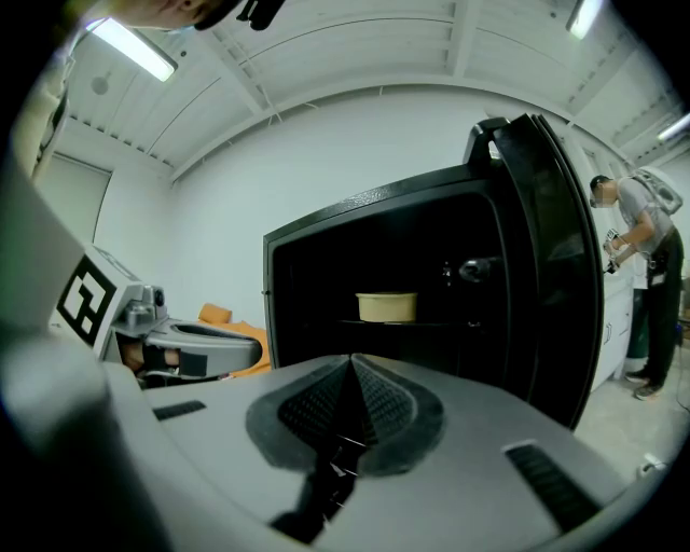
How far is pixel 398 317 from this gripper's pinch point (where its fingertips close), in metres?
0.166

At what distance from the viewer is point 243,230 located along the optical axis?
1.201 m

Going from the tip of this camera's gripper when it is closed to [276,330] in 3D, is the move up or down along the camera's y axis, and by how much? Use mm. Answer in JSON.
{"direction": "down", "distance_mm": 44}

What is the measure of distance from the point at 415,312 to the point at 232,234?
5.098 ft

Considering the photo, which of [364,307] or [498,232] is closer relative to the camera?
[498,232]

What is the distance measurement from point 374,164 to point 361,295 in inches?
42.82

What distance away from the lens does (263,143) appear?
1254 mm

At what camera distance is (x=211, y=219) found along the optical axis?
1.311 m

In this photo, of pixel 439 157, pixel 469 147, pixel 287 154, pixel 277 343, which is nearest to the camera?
pixel 469 147

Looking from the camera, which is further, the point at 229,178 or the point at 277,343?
the point at 229,178

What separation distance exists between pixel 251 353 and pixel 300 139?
1.659m

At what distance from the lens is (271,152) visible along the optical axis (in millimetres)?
1213

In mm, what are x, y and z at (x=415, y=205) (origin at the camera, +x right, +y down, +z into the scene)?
(65, -69, 150)

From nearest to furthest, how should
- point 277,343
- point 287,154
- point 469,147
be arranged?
point 469,147
point 277,343
point 287,154

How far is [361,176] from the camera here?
101.0 cm

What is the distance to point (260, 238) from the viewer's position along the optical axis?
1.153 m

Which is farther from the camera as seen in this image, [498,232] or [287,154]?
[287,154]

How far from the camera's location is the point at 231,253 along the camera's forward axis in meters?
1.213

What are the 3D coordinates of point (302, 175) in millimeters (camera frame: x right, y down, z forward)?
(-368, -760, 1110)

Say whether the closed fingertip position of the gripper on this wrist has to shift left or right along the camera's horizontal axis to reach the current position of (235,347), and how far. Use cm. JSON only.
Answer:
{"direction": "left", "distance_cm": 8.8}

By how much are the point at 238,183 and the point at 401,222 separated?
1765 mm

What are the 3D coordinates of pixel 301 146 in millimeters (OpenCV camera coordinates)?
(-417, -1089, 1143)

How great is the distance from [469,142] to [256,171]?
1700mm

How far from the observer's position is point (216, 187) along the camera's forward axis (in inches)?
53.10

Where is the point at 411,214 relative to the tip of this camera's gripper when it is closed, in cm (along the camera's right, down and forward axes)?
(7.1, -11.7, 5.5)

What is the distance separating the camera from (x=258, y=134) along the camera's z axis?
1294 millimetres

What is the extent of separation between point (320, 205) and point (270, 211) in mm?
432
